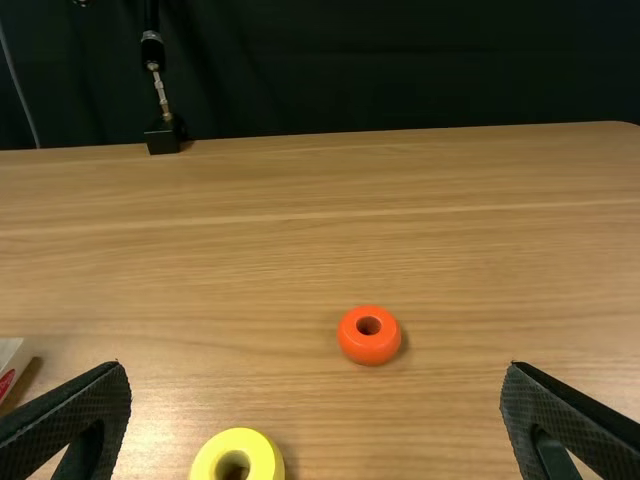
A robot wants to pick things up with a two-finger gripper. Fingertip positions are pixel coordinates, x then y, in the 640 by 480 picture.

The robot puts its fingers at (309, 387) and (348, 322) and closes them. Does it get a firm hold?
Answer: No

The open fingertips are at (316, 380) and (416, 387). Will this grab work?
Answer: No

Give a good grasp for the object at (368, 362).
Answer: [[323, 338], [414, 346]]

